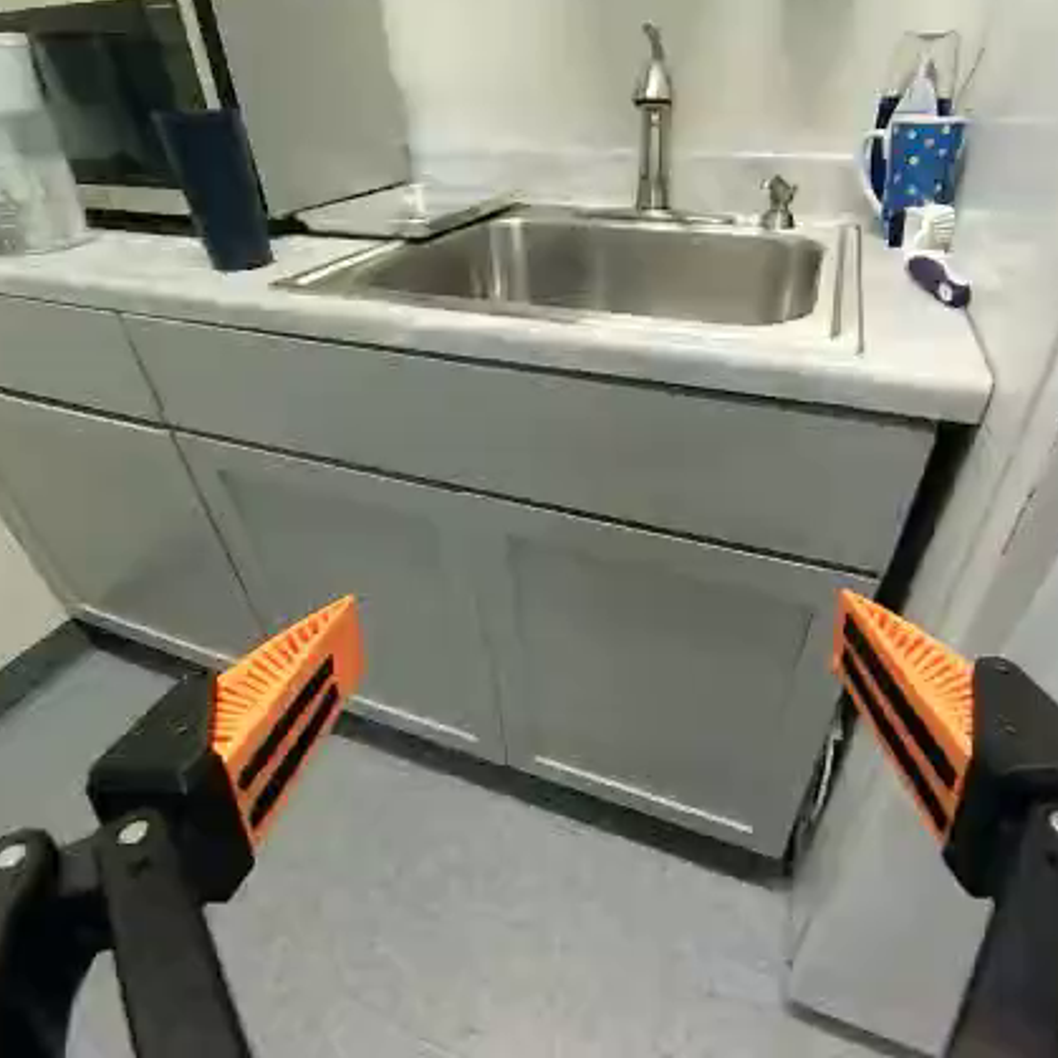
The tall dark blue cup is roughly 0.080 m across.
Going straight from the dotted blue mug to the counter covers 0.446 m.
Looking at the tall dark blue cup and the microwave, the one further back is the microwave.
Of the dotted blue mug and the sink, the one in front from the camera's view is the dotted blue mug.
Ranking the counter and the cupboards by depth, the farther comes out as the cupboards.
